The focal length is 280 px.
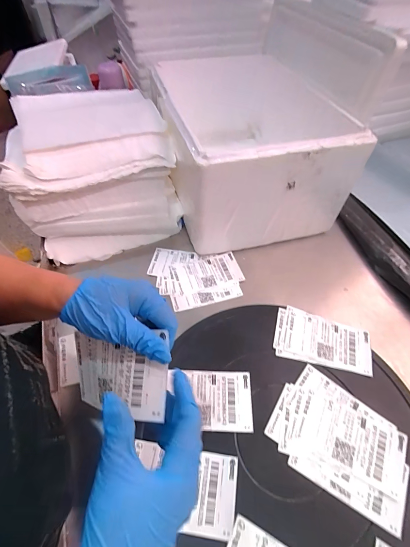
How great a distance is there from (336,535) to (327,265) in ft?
1.378

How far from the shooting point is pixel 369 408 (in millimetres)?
387

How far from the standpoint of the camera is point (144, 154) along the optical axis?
1.690ft

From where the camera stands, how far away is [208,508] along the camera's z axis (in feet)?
1.042

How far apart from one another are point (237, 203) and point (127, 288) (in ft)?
0.976

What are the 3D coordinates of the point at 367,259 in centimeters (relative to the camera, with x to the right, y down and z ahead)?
(34.0, -2.9, 58.2)

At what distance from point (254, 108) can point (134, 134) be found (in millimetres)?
454

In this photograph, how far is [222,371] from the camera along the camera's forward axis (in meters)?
0.413

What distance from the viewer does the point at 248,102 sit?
79.7cm

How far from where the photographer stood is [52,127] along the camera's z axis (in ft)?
1.881

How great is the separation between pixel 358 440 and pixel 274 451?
0.113 m

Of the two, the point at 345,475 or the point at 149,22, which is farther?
the point at 149,22

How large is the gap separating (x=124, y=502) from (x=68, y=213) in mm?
472

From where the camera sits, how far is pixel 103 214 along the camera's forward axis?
0.533 m

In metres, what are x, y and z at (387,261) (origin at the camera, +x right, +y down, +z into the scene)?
(0.362, -0.025, 0.552)

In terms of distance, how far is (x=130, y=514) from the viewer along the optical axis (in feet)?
0.582

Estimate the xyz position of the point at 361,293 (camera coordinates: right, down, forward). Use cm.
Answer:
(29.9, 3.8, 53.2)

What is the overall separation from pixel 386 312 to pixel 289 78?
0.616 m

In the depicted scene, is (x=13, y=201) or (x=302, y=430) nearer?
(x=302, y=430)

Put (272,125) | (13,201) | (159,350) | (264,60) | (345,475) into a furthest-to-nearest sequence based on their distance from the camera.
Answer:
(272,125), (264,60), (13,201), (345,475), (159,350)

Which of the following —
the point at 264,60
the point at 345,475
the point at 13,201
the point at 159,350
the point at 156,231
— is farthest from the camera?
the point at 264,60

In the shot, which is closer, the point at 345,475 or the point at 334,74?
the point at 345,475

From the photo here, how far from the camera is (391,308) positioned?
0.511 metres
